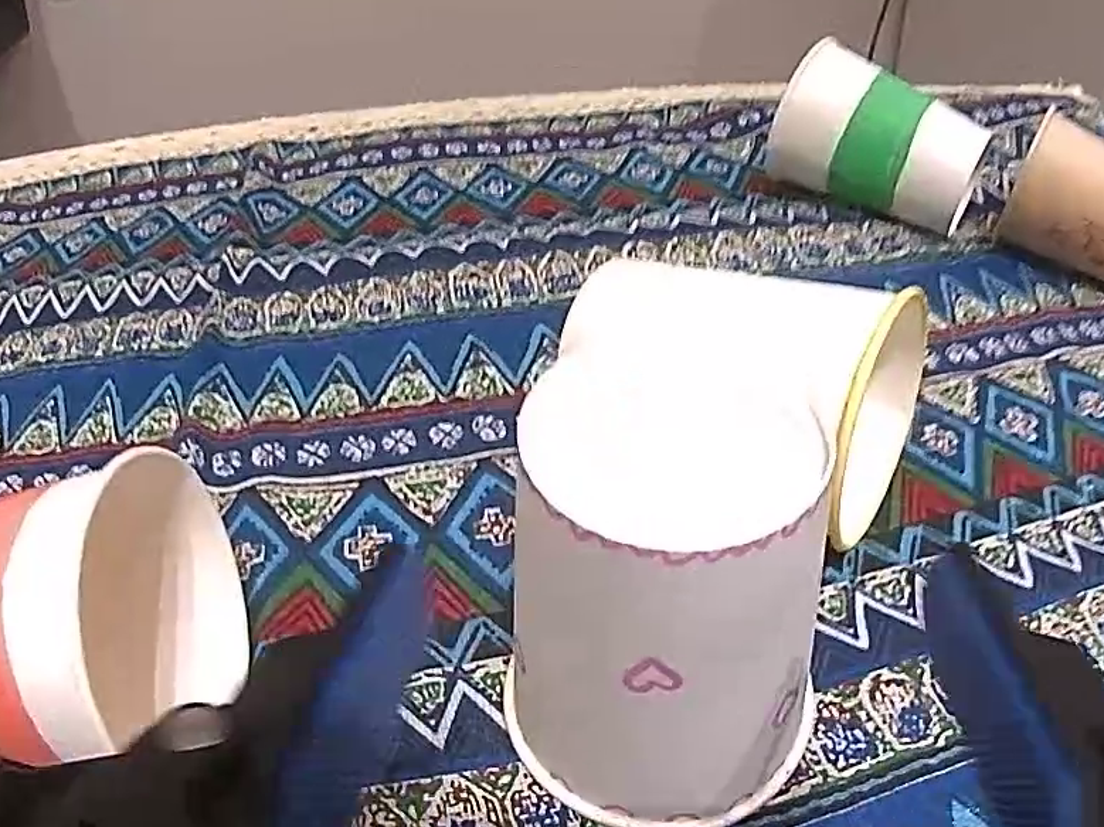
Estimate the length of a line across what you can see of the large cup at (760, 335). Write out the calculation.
Real span: about 9.4 cm
Edge pixels: (657, 262), (906, 439)
Span in pixels = sqrt((906 - 657)^2 + (439 - 262)^2) = 305 px
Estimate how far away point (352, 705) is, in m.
0.089
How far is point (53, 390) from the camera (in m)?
0.263
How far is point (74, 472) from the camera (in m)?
0.235
